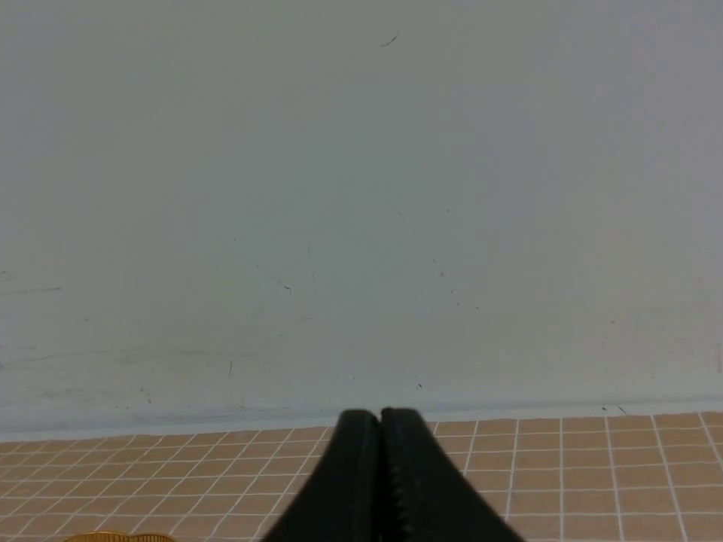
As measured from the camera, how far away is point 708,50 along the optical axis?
2.100 ft

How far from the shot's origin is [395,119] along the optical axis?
0.717m

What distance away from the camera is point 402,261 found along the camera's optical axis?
76.8 cm

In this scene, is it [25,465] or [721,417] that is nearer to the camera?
[721,417]

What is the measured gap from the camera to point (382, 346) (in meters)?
0.810

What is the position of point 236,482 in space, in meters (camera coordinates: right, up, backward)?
(-0.140, -0.237, -0.760)

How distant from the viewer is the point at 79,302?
0.875 metres

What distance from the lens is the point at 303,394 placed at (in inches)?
33.75

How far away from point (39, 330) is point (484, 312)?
580 mm

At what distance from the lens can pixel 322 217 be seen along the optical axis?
30.32 inches

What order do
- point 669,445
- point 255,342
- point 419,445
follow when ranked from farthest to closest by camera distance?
point 255,342, point 669,445, point 419,445

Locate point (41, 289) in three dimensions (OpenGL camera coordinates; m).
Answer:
(-0.411, -0.024, -0.880)

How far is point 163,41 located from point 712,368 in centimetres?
68.6

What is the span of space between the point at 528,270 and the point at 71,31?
56.6cm

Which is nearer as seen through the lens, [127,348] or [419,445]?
[419,445]

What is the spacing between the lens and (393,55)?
69.7cm

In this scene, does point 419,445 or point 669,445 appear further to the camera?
point 669,445

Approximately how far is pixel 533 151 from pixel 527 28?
118mm

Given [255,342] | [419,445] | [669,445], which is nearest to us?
[419,445]

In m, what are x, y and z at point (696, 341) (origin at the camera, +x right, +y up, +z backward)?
(0.355, -0.075, -0.729)

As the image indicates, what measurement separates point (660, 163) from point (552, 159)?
0.102 m

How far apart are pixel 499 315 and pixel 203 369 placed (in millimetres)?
380

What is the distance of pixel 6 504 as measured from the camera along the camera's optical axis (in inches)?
31.36
